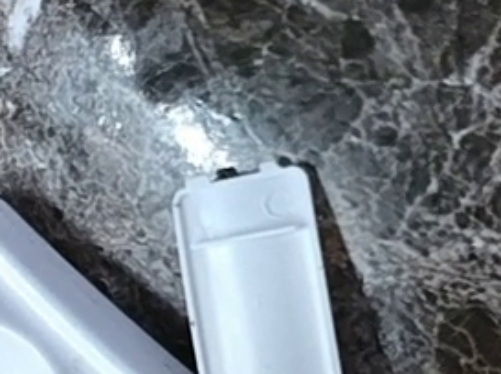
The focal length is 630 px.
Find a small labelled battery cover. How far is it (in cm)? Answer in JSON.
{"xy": [250, 246], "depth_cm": 10.2}
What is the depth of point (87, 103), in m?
0.119
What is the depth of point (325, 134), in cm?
10.1
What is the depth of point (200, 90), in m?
0.109
